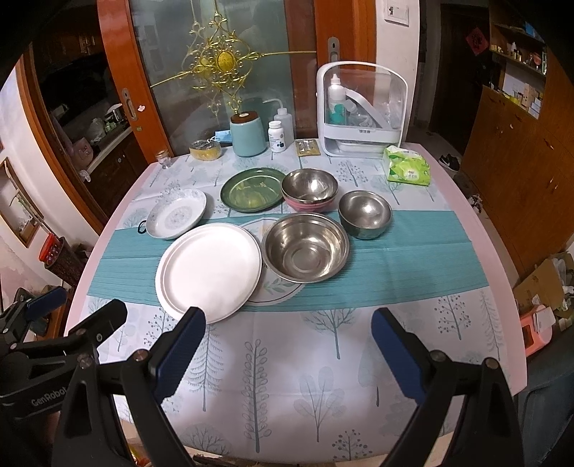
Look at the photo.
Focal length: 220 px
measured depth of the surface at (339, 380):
27.6 centimetres
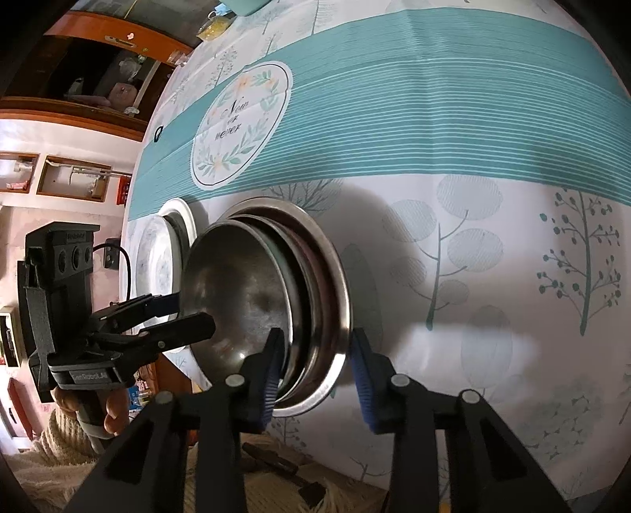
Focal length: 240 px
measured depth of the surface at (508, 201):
10.9 centimetres
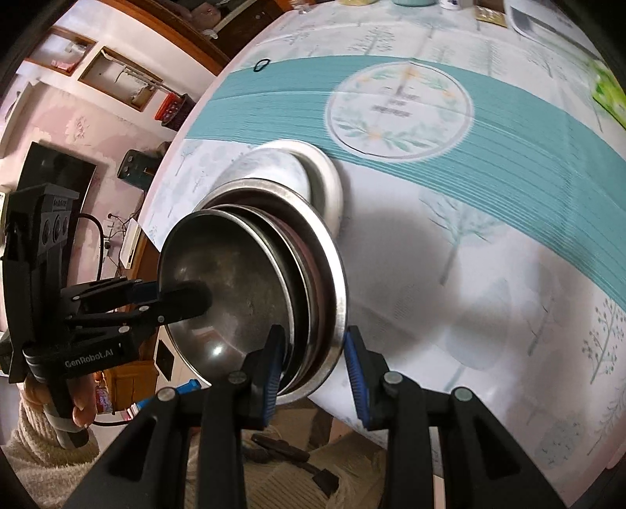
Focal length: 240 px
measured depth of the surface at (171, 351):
144.2 centimetres
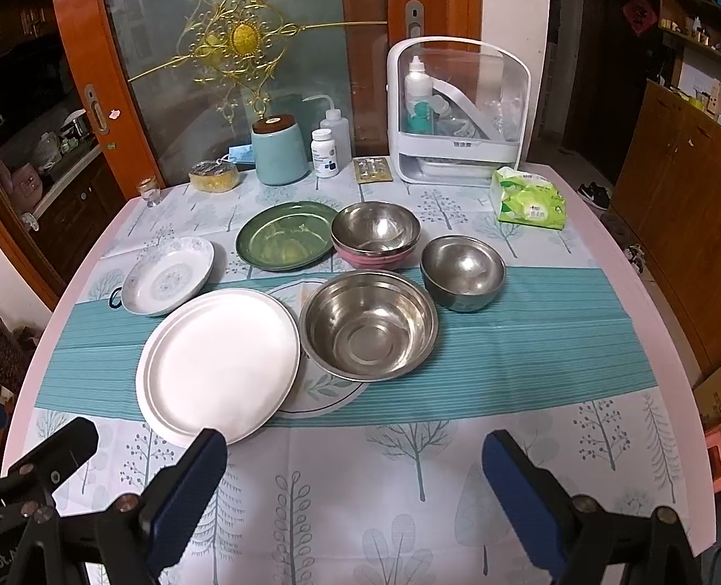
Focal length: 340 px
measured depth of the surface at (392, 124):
57.1 centimetres
